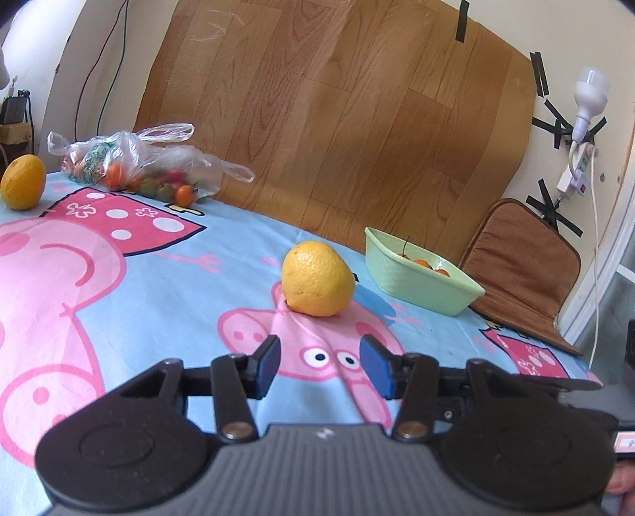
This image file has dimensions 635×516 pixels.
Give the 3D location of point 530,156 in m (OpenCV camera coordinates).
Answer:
(0.446, -0.253, 0.490)

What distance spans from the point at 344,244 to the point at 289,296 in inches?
12.30

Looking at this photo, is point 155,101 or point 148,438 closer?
point 148,438

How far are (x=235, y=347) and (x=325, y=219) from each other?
39.9 centimetres

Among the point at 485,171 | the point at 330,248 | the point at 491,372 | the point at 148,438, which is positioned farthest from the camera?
the point at 485,171

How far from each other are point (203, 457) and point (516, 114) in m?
0.671

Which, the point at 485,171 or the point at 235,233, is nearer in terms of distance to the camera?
the point at 235,233

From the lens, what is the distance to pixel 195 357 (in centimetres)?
16.2

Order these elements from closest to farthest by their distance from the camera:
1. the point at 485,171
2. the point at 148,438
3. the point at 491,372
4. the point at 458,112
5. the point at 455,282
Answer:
1. the point at 148,438
2. the point at 491,372
3. the point at 455,282
4. the point at 458,112
5. the point at 485,171

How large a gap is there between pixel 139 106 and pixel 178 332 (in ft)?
1.846

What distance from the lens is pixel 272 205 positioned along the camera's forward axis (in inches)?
20.75

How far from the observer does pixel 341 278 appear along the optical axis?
23.6 cm

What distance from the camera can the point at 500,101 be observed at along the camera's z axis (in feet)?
1.421

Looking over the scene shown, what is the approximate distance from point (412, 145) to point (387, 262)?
258 millimetres

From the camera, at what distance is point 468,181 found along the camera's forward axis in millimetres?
509

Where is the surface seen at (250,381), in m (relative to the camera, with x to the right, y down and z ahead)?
(-0.027, 0.039, 0.100)

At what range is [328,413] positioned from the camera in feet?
0.538

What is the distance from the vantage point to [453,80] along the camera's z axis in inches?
16.78

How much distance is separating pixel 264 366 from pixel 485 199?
573mm

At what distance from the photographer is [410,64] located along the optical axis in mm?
419

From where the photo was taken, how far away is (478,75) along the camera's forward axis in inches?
16.47

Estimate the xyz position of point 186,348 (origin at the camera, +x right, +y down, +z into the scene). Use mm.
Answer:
(-86, 47, 165)

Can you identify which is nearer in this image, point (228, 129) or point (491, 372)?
point (491, 372)
